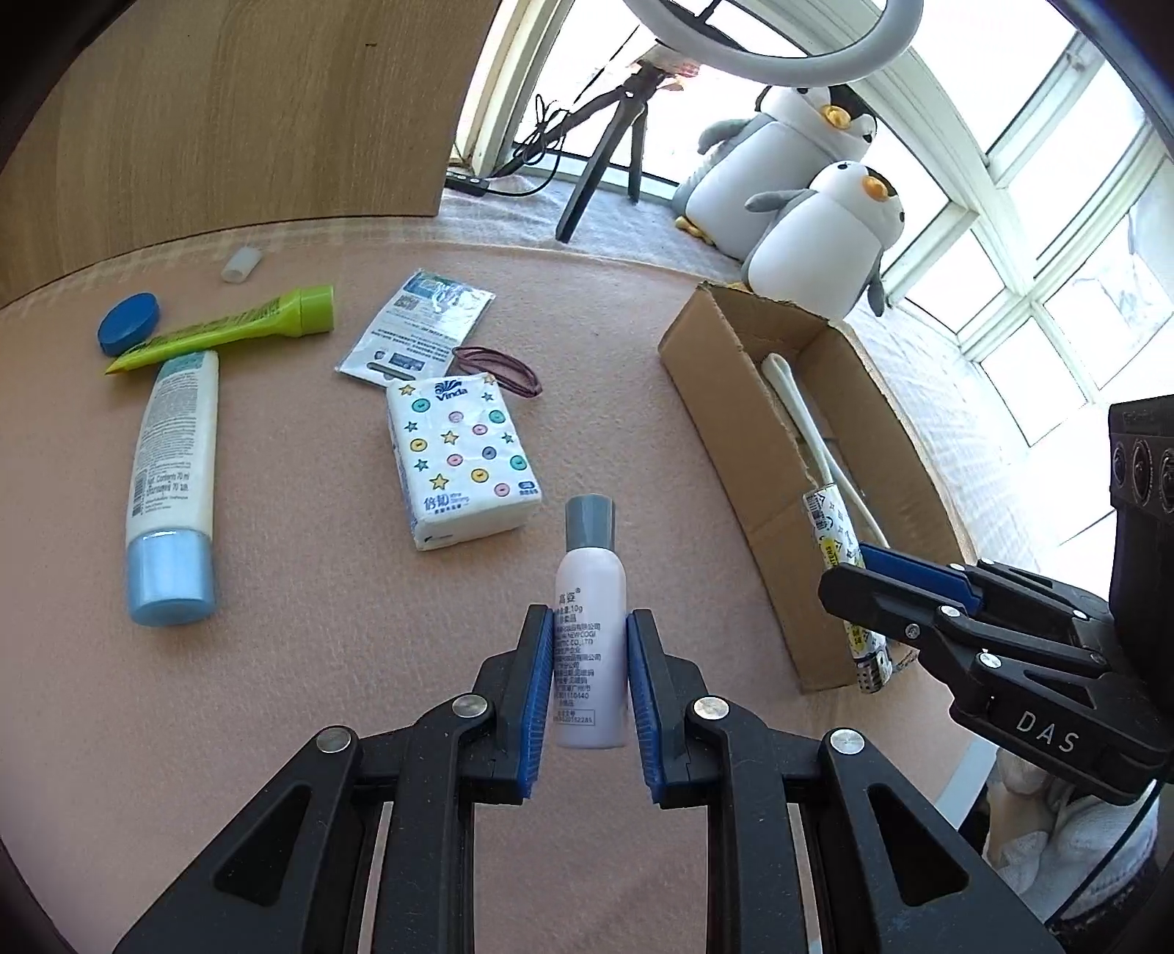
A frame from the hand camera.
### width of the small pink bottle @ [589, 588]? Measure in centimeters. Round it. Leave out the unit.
2

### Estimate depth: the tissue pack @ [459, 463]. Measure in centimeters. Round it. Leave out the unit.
18

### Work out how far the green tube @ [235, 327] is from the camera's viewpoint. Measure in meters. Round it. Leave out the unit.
0.17

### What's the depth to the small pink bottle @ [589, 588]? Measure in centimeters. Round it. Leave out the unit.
12

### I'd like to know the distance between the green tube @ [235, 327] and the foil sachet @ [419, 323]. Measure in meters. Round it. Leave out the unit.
0.11

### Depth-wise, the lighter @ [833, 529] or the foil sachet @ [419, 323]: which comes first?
lighter

